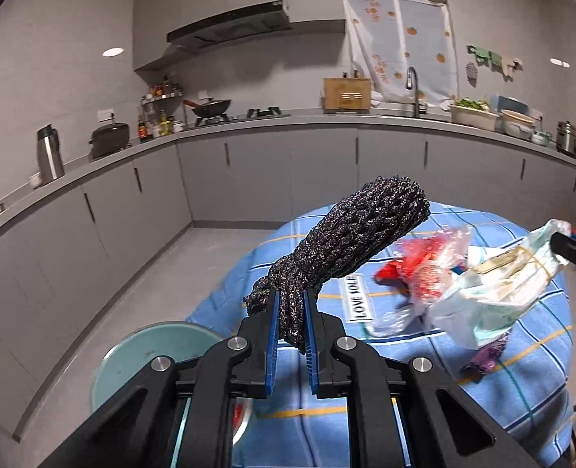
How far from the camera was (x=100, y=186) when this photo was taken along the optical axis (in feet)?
3.246

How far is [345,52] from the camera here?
59.54 inches

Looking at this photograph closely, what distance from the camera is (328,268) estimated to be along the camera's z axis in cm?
12.4

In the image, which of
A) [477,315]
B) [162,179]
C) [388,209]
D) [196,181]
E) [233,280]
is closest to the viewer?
[388,209]

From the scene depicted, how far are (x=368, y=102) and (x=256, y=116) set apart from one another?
33.30 inches

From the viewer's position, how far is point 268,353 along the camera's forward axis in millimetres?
73

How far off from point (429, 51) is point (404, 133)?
106.3cm

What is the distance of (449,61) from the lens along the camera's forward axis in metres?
1.346

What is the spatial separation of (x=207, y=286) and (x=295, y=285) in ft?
4.259

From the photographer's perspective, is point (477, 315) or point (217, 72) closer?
point (477, 315)

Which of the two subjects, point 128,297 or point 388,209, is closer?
point 388,209

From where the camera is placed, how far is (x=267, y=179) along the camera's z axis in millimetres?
1595

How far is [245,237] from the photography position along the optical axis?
5.729 ft

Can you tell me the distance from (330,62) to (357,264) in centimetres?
201.8

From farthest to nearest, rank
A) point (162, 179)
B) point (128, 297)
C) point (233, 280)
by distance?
point (162, 179)
point (128, 297)
point (233, 280)

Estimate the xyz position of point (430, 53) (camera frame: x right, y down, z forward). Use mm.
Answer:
(1176, -1505, 1383)

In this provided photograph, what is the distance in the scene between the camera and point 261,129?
1.430 m

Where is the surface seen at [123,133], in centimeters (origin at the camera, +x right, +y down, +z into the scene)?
(-108.0, -65.7, 126.2)

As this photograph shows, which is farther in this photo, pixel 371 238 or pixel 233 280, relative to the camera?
pixel 233 280

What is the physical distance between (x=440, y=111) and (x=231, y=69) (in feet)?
5.813

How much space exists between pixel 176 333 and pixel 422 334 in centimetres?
33.0

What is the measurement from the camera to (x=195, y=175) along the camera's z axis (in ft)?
5.538

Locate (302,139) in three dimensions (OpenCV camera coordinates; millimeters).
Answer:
(84, -571, 1413)
